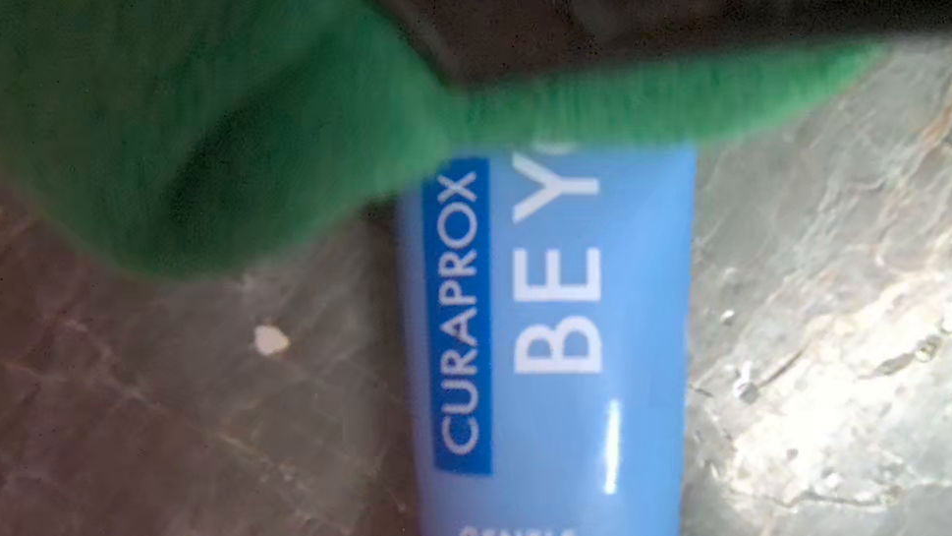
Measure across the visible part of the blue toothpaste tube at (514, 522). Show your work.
Actual size ≈ 2.9 cm
Endpoints: (420, 522), (680, 522)
Apparent size = 680 - 420 = 260 px
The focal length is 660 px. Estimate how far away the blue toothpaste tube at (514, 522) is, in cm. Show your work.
Depth = focal length · actual size / apparent size = 660 · 2.9 / 260 = 7.4 cm
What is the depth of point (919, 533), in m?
0.10
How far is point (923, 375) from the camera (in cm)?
9.4
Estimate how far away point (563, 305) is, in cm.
7.1
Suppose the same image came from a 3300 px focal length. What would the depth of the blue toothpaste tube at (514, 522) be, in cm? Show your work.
Depth = focal length · actual size / apparent size = 3300 · 2.9 / 260 = 36.8 cm
